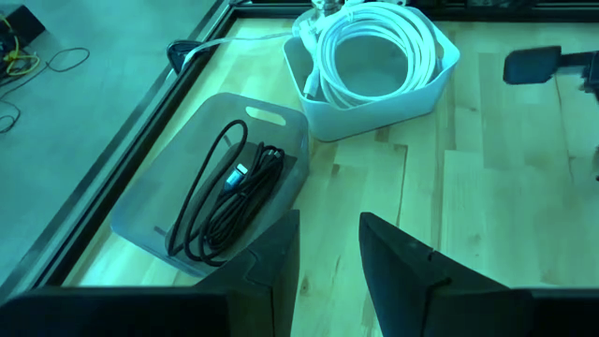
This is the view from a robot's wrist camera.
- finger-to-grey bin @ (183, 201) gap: 0.314 metres
